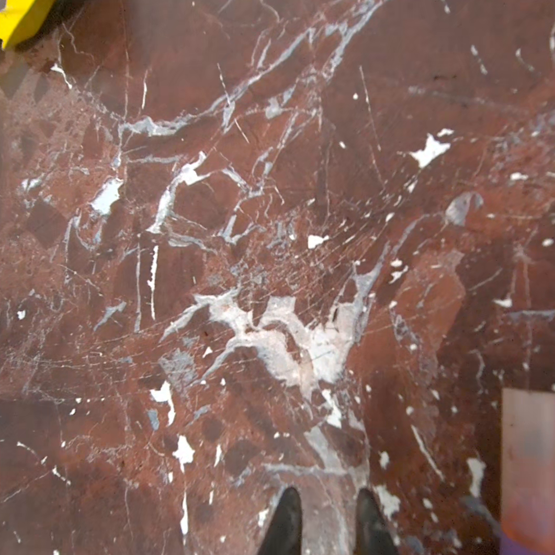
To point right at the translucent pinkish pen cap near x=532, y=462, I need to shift 6 cm right and 1 cm up.
